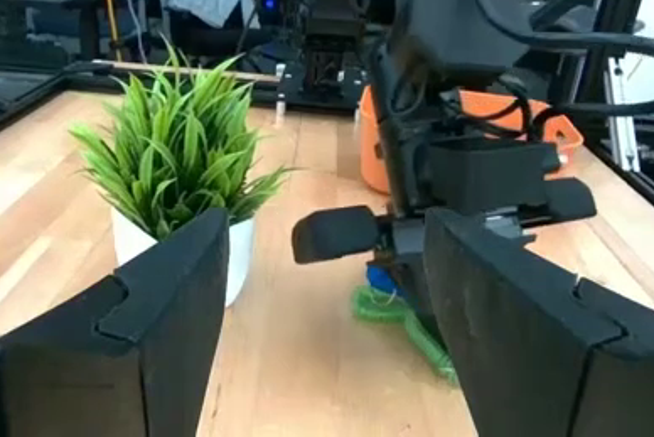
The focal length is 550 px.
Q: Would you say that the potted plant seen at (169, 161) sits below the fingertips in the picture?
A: No
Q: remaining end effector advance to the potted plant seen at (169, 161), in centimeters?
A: 17.4 centimeters
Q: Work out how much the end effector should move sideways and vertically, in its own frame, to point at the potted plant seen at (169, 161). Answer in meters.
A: Left 0.070 meters; down 0.055 meters
